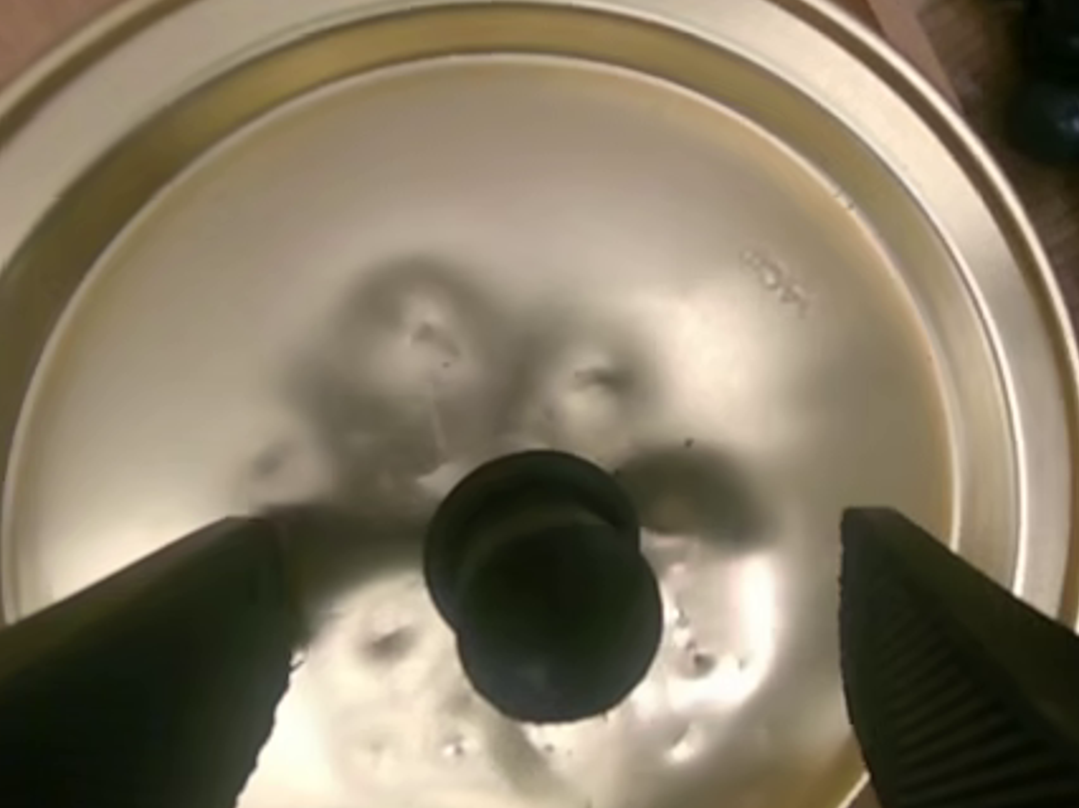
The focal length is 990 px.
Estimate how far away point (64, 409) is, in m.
0.124
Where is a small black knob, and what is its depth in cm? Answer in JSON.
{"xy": [543, 586], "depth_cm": 10.6}
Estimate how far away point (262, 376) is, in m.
0.127
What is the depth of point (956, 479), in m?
0.155
